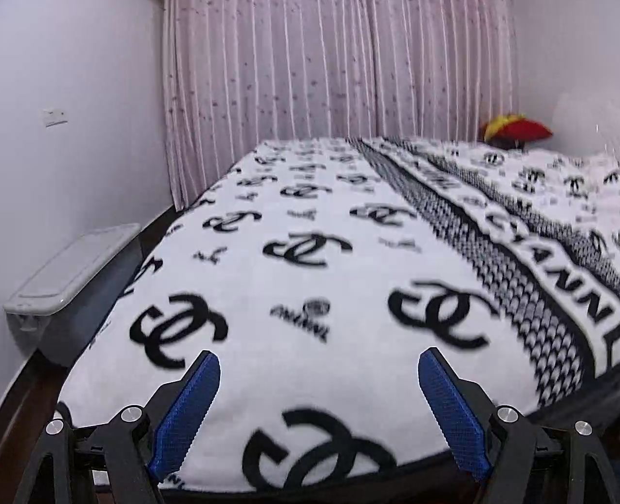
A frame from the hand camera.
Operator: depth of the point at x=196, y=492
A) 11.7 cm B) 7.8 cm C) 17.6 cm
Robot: C
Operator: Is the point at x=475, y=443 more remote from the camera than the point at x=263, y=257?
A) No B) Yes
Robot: A
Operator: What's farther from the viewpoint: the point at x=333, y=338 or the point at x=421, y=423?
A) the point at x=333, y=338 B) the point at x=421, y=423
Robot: A
